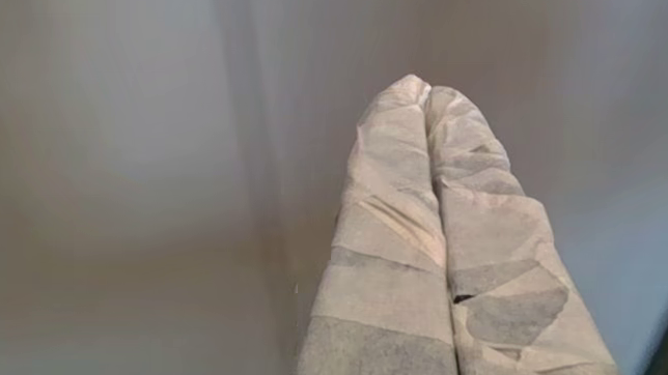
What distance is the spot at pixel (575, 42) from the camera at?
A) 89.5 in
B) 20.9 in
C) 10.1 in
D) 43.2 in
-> B) 20.9 in
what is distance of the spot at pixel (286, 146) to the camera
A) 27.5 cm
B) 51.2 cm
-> B) 51.2 cm
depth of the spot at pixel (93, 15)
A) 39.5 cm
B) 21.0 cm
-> A) 39.5 cm
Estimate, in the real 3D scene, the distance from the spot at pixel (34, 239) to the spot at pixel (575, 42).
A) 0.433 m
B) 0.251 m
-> A) 0.433 m
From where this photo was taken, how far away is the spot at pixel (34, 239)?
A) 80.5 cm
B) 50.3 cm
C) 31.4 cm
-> B) 50.3 cm
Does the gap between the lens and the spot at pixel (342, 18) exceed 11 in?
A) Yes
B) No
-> A) Yes
